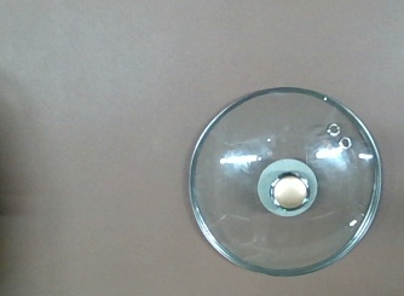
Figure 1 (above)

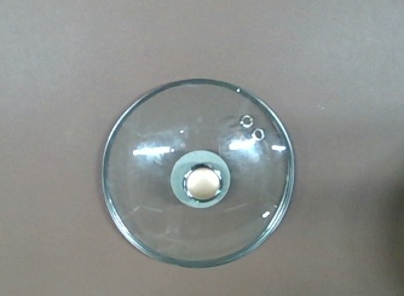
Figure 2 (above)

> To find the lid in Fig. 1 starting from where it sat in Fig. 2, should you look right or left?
Right.
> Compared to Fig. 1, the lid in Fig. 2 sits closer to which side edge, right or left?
Left.
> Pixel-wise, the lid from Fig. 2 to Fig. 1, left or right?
Right.
